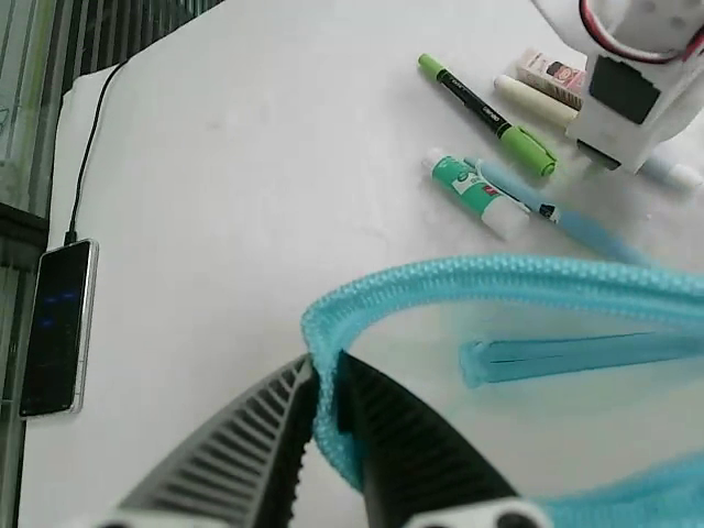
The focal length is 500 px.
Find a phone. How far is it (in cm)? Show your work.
Location: (55, 323)
Endpoints: (50, 414), (68, 245)
Span in pixels = √((68 - 50)² + (414 - 245)²) = 170 px
Real span ≈ 12.1 cm
Distance = focal length · real span / span in pixels = 500 · 12.1 / 170 = 35.6 cm
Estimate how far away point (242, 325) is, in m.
0.317
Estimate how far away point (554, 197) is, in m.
0.258
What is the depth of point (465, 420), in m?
0.250
